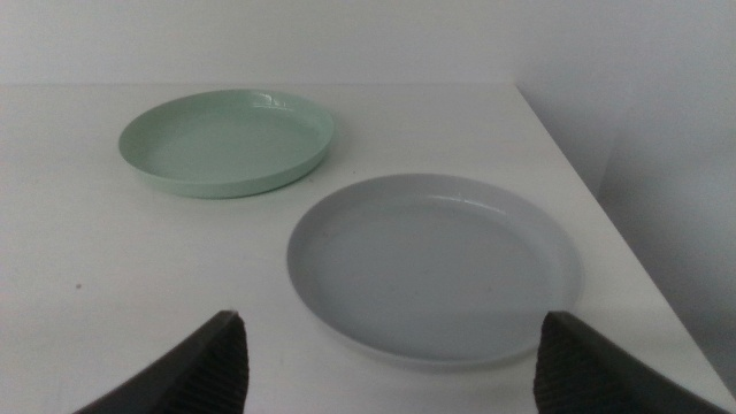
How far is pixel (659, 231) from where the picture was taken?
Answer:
I'd say 58.1 cm.
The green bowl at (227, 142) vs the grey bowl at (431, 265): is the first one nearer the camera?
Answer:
no
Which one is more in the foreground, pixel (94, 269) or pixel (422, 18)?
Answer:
Looks like pixel (94, 269).
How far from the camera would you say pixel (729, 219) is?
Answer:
The camera is 48.0 cm from pixel (729, 219).
